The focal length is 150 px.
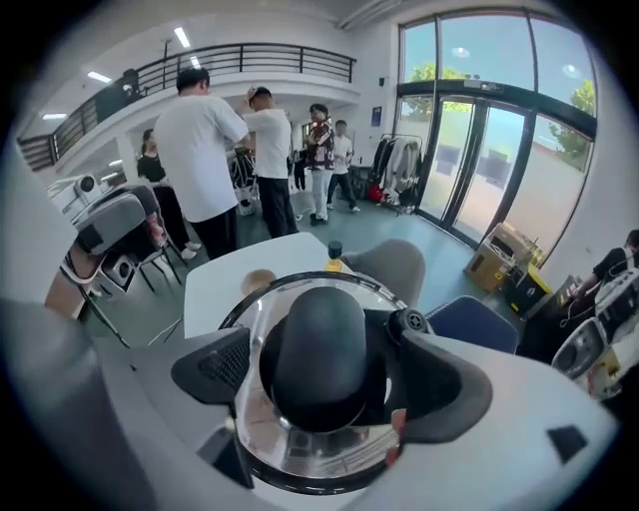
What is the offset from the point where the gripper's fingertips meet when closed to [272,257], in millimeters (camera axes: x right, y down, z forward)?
(-211, -55, 521)

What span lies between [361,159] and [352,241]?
115.84 inches

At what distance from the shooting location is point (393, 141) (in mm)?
2464

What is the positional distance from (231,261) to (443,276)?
2.297 meters

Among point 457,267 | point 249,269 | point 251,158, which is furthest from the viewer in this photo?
point 457,267

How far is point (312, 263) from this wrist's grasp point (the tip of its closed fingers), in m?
0.506

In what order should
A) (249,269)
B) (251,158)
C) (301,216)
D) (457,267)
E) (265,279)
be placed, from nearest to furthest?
(265,279) < (249,269) < (251,158) < (457,267) < (301,216)

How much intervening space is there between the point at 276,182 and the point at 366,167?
10.393 ft

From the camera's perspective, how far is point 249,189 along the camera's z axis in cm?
163.2

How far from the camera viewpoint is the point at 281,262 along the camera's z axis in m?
0.607

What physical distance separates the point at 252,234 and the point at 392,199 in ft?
9.641

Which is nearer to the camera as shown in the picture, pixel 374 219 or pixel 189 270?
pixel 189 270

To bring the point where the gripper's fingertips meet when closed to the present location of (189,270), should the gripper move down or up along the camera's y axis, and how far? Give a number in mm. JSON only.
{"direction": "down", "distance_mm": 107}

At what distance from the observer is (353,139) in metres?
3.629

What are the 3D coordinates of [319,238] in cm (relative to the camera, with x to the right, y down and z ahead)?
(-6.1, -31.1, 229.2)

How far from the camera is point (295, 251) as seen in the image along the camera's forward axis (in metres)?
0.667

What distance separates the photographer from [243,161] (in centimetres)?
147.1

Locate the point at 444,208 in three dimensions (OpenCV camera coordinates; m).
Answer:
(2.445, -1.012, 2.469)

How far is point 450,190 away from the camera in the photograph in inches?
87.64

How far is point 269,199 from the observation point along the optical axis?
141.4cm

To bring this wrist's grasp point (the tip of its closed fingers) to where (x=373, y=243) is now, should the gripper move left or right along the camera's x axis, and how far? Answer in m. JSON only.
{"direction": "right", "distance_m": 0.786}

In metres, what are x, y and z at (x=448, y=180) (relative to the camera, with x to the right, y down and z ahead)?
(2.398, -1.495, 2.193)

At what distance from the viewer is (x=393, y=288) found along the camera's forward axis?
2.186ft

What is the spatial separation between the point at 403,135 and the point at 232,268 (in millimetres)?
3937

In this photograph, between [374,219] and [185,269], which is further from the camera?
[374,219]

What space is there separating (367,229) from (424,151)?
2.103 m
